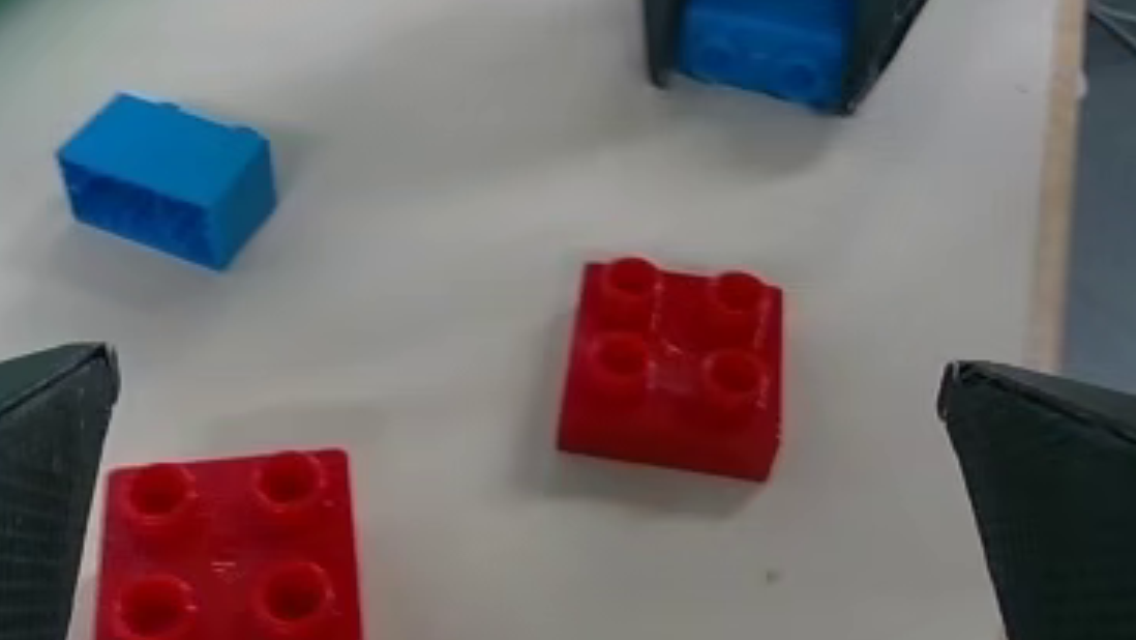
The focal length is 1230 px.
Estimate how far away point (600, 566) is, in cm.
16.6
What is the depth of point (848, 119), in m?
0.230
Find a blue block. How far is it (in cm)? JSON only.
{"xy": [178, 181], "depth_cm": 20.9}
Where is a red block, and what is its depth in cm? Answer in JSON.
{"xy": [228, 638], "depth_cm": 14.1}
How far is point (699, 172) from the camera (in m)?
0.221
